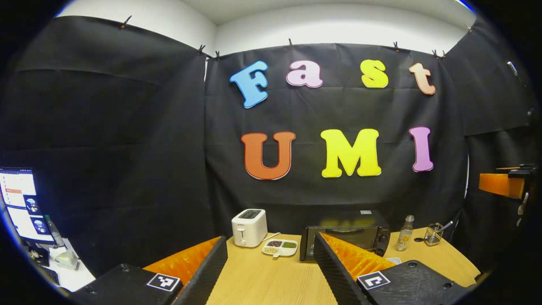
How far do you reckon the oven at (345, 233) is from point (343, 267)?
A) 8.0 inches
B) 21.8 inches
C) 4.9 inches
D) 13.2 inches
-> B
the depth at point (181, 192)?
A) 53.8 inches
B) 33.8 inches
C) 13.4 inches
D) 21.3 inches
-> B
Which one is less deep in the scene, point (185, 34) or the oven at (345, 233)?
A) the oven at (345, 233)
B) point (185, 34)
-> A
